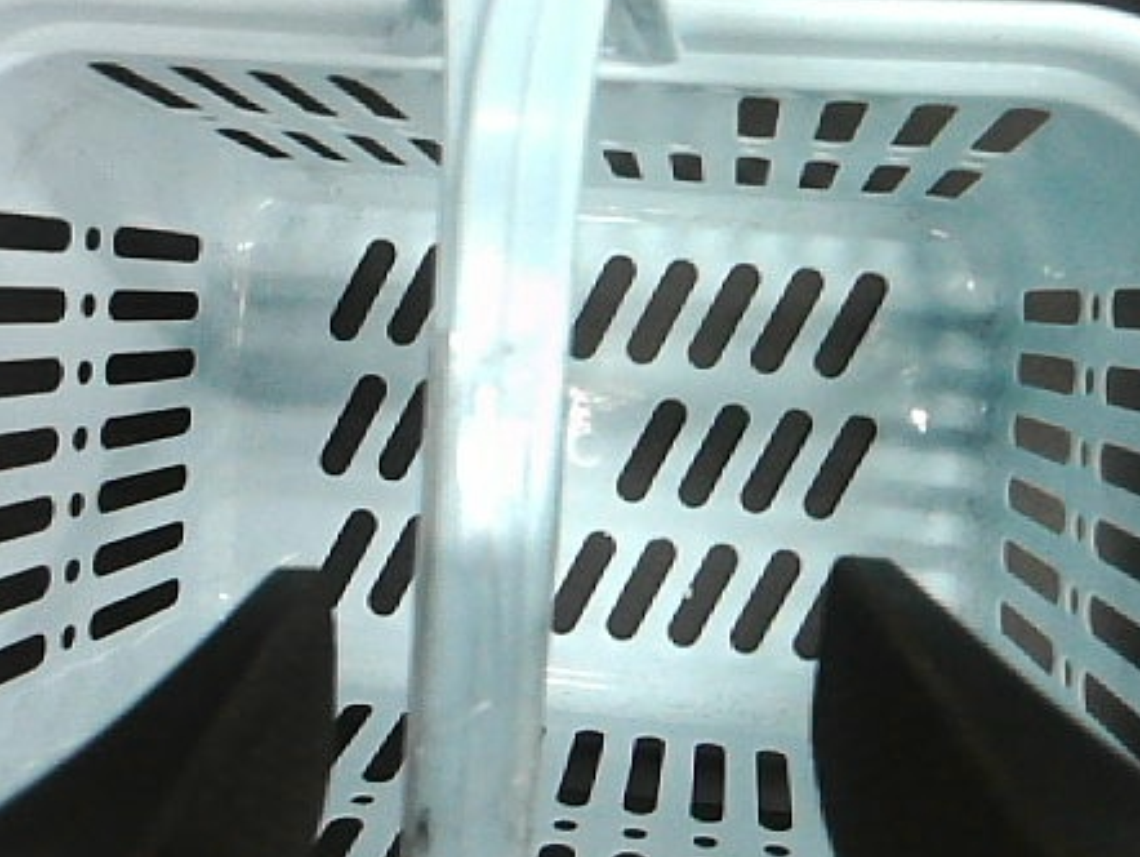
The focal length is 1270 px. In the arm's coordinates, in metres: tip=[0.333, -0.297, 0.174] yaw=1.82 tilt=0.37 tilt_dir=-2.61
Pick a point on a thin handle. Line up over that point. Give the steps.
Thin handle: pixel (496, 287)
Going straight down, the gripper lands at: (581, 648)
Gap right in the image ~ -0.008 m
Gap up in the image ~ 0.034 m
Image right, in the arm's axes = (cos(yaw), sin(yaw)) = (cos(1.82), sin(1.82)) = (-0.247, 0.969)
Image up, in the arm's axes = (-sin(yaw), cos(yaw)) = (-0.969, -0.247)
Move = gap right * image right + gap up * image up = -0.008 * (-0.247, 0.969) + 0.034 * (-0.969, -0.247) = (-0.031, -0.016) m
Target = tip + move = (0.333, -0.297) + (-0.031, -0.016) = (0.302, -0.313) m
Length of the move = sqrt((-0.031)**2 + (-0.016)**2) = 0.035 m
Lined up already (within 0.02 m)? 0.035 >= 0.02, so no
